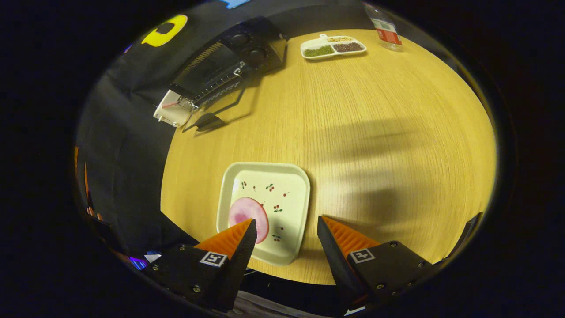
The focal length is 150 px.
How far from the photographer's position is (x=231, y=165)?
21.6 centimetres

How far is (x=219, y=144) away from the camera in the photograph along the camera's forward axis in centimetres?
28.4

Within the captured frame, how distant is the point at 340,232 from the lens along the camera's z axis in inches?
4.01

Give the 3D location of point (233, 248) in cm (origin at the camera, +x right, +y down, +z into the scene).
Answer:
(-3.7, 7.2, 8.0)

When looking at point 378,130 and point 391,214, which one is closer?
point 391,214

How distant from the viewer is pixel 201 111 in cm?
38.5

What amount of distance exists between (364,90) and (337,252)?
0.23m

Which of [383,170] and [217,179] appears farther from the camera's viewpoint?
[217,179]

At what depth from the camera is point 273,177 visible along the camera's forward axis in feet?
0.63

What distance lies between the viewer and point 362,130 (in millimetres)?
150

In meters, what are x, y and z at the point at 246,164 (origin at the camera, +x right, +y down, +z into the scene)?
(-0.056, 0.004, 0.207)

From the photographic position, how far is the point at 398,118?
127 mm

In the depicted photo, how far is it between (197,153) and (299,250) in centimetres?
34.8

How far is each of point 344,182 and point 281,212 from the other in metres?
0.09

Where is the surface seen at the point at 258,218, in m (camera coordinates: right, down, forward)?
(-0.036, 0.088, 0.181)

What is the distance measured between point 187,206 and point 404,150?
459 mm

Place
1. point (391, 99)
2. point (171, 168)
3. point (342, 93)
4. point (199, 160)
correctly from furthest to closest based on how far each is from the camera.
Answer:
1. point (171, 168)
2. point (199, 160)
3. point (342, 93)
4. point (391, 99)

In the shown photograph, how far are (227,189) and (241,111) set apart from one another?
0.612 ft

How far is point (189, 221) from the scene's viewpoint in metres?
0.28

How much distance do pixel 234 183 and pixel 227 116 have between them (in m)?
0.19

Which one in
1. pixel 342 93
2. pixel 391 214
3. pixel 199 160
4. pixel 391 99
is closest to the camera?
pixel 391 214

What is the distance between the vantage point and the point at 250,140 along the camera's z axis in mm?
237

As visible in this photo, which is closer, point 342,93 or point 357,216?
point 357,216
